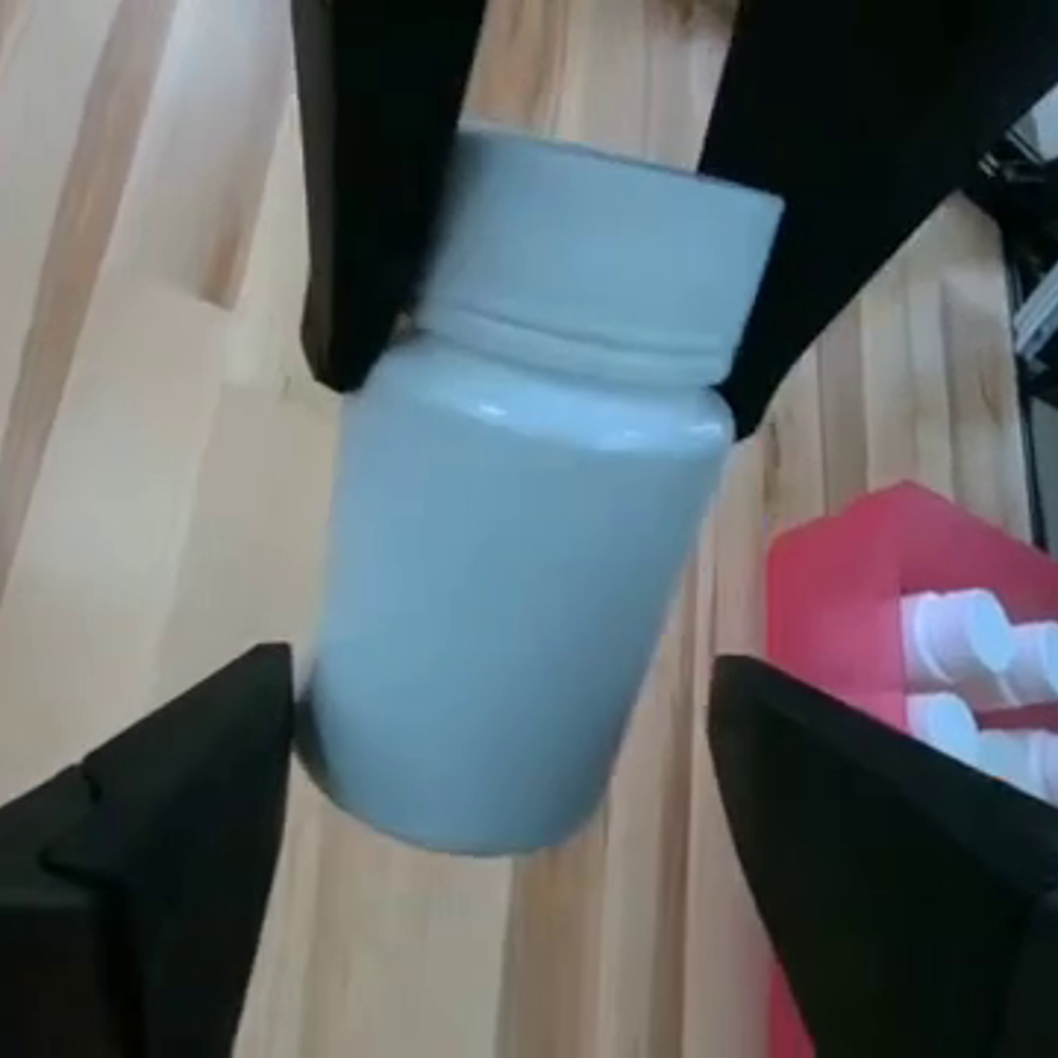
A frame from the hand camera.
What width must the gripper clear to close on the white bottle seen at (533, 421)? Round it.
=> 4 cm
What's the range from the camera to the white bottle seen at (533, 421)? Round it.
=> 8 cm or so.
